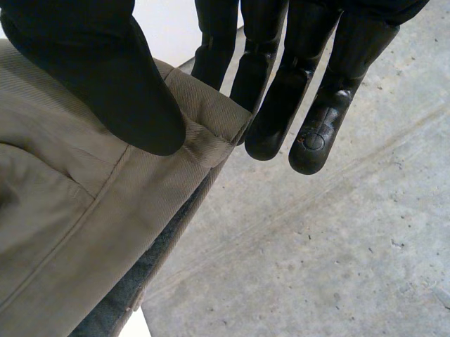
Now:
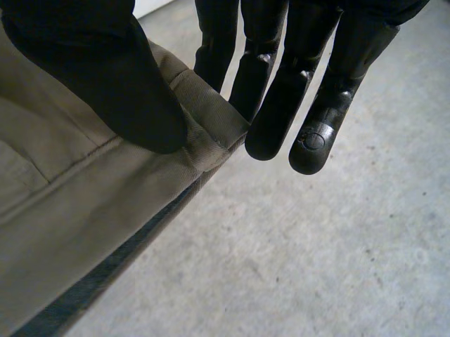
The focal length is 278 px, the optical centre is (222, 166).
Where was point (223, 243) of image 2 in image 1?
[395, 264]
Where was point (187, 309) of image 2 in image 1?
out of view
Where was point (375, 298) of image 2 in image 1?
out of view
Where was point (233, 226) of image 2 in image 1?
[410, 243]
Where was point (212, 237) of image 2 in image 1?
[379, 254]
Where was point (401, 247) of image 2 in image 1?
out of view
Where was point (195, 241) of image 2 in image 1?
[355, 257]
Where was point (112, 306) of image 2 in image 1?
[253, 320]
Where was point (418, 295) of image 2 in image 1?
out of view
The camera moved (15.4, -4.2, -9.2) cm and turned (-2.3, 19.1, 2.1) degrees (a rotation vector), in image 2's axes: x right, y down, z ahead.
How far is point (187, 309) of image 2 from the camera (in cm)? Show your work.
In image 1: out of view, so can't triangulate
Estimated depth ≈ 68.9 cm
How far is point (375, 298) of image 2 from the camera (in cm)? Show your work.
In image 1: out of view, so can't triangulate
Estimated depth ≈ 72.1 cm
